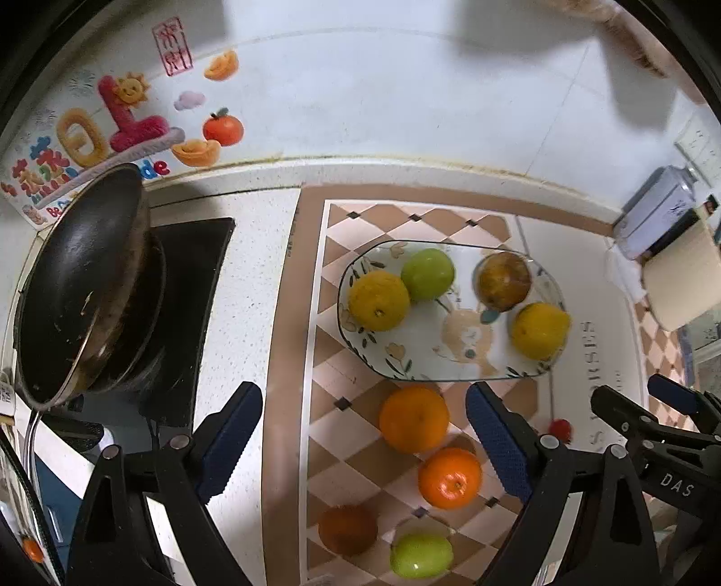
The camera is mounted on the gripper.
Which one is more in the foreground, pixel (294, 122) or pixel (449, 163)? Tell me briefly.
=> Pixel (294, 122) is nearer the lens.
If you measured straight from pixel (449, 163) to pixel (302, 264) with a ruler, what would you get? Tell me briefly.
=> It's about 248 millimetres.
How much more remote from the camera is pixel (302, 264) than pixel (376, 400)? Tell me briefly.
=> Around 58 millimetres, I think.
